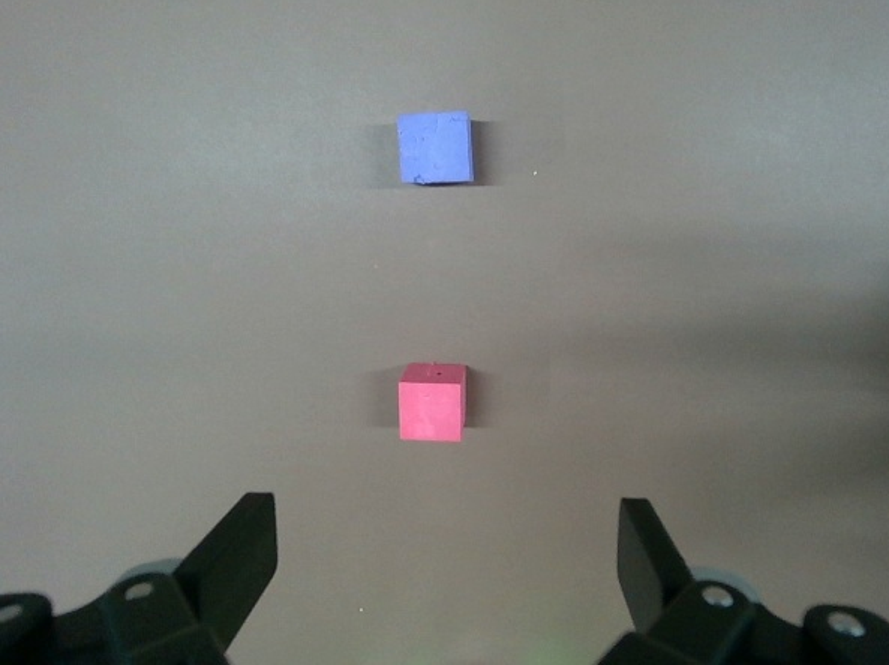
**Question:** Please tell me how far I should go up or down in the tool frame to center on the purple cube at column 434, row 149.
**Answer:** up: 17.3 cm

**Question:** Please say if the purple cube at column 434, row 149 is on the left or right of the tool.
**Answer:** left

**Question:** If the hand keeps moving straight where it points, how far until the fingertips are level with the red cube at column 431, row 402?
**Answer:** 38.9 cm

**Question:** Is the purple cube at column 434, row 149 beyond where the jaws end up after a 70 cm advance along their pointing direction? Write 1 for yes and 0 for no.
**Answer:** 0

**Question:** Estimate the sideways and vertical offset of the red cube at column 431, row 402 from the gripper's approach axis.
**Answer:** left: 4.2 cm, then down: 5.8 cm

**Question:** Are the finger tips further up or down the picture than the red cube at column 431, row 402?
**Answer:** down

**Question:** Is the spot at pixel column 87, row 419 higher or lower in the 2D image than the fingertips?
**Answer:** higher

